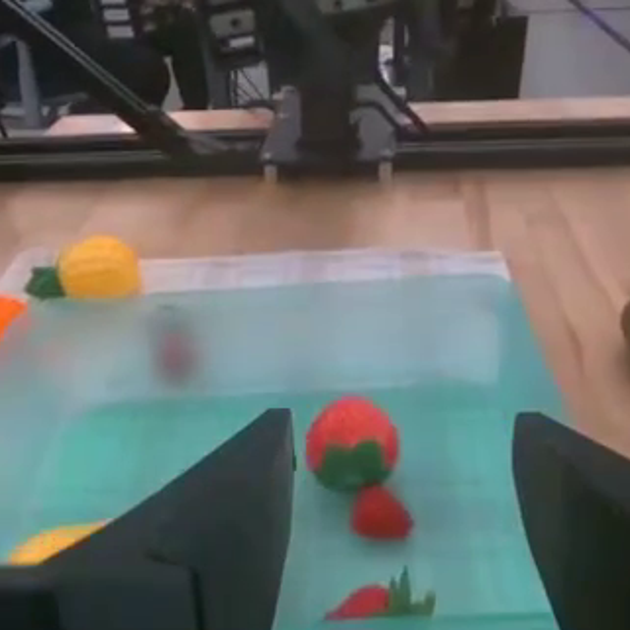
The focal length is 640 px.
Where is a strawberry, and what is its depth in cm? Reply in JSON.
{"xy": [377, 517], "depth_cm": 27.6}
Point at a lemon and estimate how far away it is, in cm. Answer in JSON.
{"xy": [99, 263], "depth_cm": 41.8}
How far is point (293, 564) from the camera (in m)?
0.28
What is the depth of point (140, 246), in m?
0.52
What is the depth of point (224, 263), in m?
0.48
